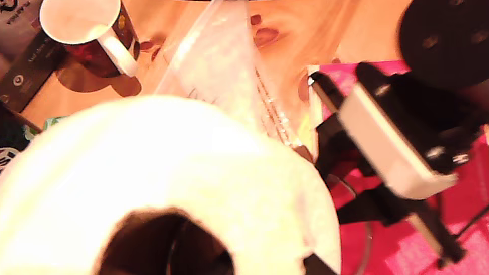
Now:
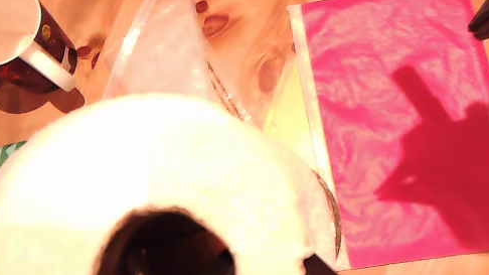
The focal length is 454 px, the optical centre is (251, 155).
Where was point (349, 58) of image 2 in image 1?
hidden
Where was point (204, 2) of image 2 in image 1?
[258, 16]
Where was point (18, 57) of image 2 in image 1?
[95, 40]
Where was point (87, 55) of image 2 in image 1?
[148, 50]
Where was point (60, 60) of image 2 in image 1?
[128, 49]
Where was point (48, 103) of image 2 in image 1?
[109, 86]
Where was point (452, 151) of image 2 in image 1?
[467, 172]
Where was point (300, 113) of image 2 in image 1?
hidden
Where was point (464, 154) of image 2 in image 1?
[477, 176]
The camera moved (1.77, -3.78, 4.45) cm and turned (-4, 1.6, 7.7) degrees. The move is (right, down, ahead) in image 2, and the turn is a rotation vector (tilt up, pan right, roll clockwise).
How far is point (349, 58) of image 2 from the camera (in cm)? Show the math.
In image 1: hidden, so can't triangulate
Depth ≈ 43.5 cm
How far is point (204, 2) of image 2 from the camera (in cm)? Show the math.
In image 1: (258, 16)
Lens distortion: small
With the camera's turn undone = (258, 16) rotated by (4, -1.6, -7.7) degrees = (224, -18)
Shift in x = 224 - 204 = 20 px
Pixels from centre = 224 - 251 = -27 px
Depth = (focal length · move right - pixels from centre · move ahead) / shift = (454 · 1.77 - (-27) · 4.45) / 20 = (803.58 - (-120.15)) / 20 = 923.73 / 20 = 46.2 cm
